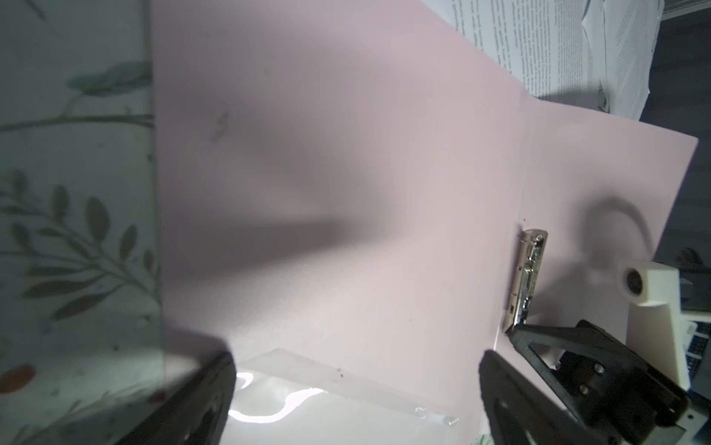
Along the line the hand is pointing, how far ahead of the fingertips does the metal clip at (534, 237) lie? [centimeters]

12.4 cm

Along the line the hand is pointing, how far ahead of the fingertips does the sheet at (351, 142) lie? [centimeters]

5.1 cm

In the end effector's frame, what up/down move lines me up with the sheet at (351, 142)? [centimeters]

6.8 cm up

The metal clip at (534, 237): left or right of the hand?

right

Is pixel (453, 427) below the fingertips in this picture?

yes

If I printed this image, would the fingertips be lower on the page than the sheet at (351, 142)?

yes

